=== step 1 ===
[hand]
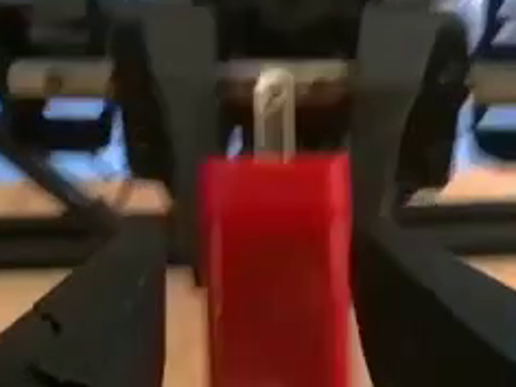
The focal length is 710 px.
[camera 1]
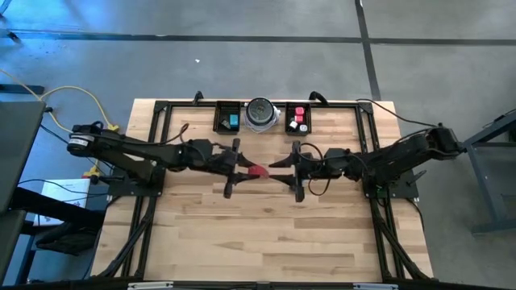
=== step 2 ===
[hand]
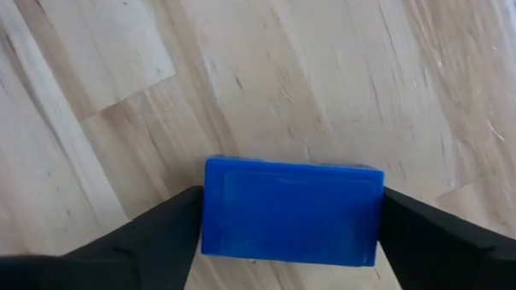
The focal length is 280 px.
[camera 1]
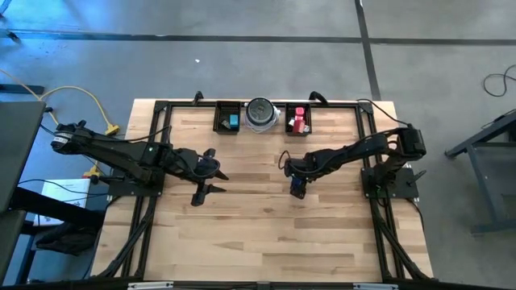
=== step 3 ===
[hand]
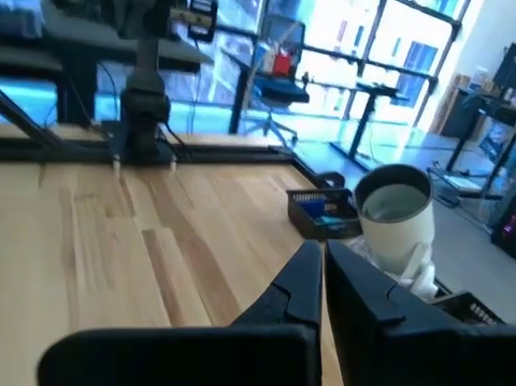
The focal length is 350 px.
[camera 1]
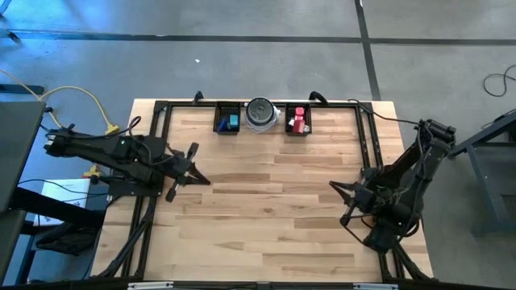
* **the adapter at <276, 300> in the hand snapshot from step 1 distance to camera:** 0.128 m
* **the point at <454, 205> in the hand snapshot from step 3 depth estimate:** 2.980 m
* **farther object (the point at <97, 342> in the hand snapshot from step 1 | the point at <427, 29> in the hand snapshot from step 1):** The point at <427, 29> in the hand snapshot from step 1
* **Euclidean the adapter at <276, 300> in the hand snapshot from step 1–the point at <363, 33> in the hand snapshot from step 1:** 0.088 m
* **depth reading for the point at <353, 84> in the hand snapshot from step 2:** 0.089 m
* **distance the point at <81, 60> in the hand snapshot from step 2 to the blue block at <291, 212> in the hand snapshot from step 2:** 0.085 m
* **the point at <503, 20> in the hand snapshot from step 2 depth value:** 0.085 m
